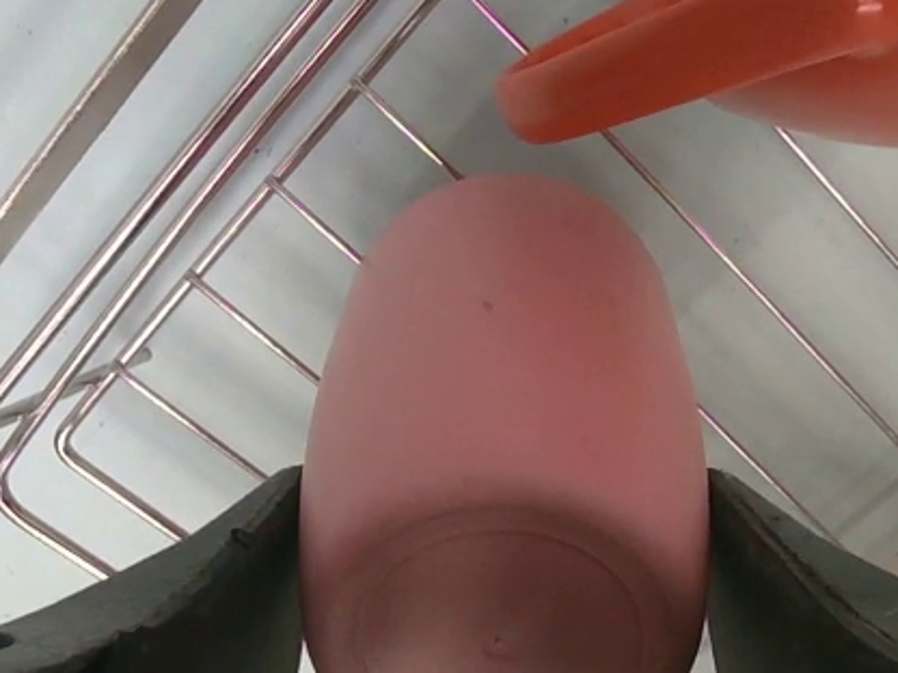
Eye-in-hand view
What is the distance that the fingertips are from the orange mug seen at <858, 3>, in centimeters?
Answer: That's about 9.1 cm.
